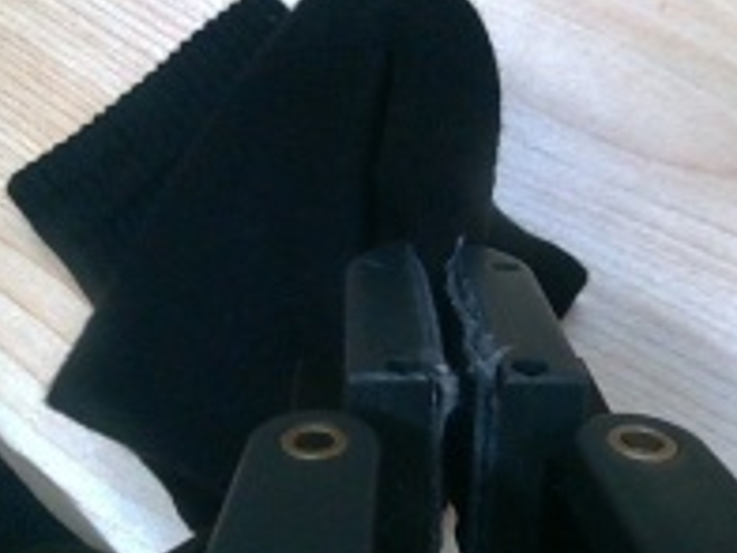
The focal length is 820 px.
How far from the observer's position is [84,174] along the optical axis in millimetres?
174

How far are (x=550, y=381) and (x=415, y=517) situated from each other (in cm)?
1.9

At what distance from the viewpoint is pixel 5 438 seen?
0.162 metres

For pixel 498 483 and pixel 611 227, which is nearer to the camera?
pixel 498 483

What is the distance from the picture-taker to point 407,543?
0.265ft

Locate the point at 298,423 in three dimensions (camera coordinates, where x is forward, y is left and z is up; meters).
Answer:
(0.076, 0.007, -0.014)

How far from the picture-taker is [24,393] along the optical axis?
165mm

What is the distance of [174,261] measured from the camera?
0.162 m

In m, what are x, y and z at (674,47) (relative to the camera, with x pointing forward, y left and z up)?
(0.170, -0.063, 0.047)

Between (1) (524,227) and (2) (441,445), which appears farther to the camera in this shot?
(1) (524,227)

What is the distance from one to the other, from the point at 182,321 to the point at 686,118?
108 millimetres

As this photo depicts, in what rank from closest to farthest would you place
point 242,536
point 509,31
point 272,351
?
point 242,536
point 272,351
point 509,31

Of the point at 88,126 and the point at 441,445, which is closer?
the point at 441,445

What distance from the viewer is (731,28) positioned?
170mm

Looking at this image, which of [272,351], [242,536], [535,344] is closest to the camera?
[242,536]

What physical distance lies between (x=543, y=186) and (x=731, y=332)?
0.045m

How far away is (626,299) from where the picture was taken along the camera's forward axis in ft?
0.512

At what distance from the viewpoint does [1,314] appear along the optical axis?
6.71 inches

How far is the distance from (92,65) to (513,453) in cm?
14.8

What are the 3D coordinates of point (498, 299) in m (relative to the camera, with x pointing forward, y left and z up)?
(0.092, -0.014, -0.003)

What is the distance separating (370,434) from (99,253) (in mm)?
112

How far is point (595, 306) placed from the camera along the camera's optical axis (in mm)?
156
